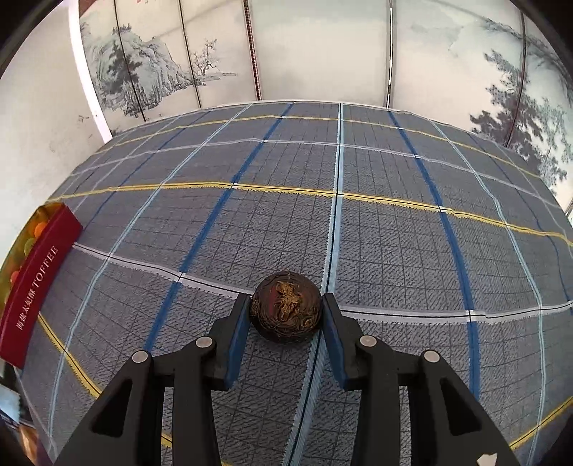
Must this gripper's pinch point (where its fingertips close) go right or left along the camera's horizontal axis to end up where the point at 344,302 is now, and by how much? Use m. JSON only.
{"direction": "right", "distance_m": 0.035}

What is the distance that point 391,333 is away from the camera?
10.9cm

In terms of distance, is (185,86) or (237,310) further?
(185,86)

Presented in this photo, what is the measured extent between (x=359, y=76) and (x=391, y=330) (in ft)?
2.636

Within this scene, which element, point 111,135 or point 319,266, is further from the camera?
point 111,135

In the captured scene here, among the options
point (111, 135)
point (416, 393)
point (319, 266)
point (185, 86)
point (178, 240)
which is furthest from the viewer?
point (111, 135)

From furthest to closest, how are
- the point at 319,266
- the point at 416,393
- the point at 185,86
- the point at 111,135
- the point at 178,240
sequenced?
the point at 111,135
the point at 185,86
the point at 178,240
the point at 319,266
the point at 416,393

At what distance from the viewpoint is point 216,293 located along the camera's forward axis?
0.450ft

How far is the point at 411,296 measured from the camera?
12.3cm

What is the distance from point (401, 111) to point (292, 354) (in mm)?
509

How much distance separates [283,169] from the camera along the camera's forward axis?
225 millimetres

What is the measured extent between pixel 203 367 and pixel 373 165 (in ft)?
0.785

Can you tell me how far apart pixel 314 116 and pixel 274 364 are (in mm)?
372

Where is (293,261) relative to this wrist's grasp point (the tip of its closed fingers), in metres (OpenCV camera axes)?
(0.005, -0.024, 0.019)

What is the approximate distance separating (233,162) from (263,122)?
144mm

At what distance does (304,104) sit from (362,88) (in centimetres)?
40.5

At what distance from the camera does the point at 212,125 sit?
36.0 cm

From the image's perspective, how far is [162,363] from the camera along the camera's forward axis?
6.3 cm

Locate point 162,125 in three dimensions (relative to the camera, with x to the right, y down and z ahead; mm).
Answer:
(-321, -307, 448)

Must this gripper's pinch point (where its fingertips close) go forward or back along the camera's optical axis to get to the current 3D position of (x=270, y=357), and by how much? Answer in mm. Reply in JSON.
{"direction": "back", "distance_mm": 21}

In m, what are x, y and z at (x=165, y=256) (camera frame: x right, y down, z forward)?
(-0.098, 0.011, 0.161)

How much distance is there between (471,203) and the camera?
173mm

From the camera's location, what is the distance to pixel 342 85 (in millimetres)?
618

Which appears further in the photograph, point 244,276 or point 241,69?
point 241,69

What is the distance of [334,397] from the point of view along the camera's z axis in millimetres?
90

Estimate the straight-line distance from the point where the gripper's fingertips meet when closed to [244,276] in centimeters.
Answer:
3.5

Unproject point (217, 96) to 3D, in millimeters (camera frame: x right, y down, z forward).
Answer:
(-328, -707, 860)
